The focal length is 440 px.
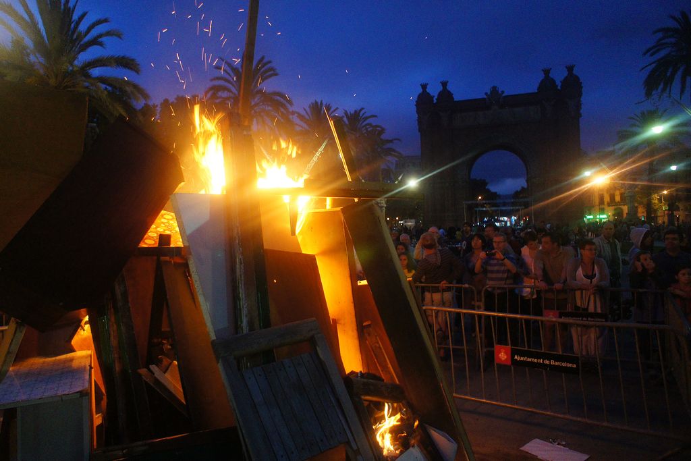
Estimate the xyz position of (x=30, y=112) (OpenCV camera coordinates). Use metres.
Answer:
(-2.38, -0.89, 3.35)

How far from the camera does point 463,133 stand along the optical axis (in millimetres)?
37312

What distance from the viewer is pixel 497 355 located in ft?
17.6

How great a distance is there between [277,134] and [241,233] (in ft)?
9.13

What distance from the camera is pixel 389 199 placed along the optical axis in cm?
448

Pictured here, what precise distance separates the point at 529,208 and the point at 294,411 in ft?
119

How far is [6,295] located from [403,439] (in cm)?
321

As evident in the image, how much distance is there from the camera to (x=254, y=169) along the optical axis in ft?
12.2

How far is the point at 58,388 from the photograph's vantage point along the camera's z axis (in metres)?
3.03

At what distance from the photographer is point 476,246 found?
25.3ft

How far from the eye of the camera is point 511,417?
499cm

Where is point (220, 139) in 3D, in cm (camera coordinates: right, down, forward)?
(-127, -93, 453)

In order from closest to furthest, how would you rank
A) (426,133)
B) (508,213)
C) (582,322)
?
1. (582,322)
2. (426,133)
3. (508,213)

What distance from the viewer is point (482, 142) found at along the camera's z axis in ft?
121

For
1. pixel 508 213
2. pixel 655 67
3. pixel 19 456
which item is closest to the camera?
pixel 19 456

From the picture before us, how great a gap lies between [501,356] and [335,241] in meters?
2.44

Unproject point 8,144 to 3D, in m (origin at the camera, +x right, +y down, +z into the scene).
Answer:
(-2.45, -0.62, 3.22)

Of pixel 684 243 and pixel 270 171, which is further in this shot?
pixel 684 243

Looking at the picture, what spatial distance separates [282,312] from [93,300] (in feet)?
5.08

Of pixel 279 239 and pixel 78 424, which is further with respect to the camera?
pixel 279 239

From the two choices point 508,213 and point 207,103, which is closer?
point 207,103

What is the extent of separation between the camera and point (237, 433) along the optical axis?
10.5ft

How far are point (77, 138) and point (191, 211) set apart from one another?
1.07m
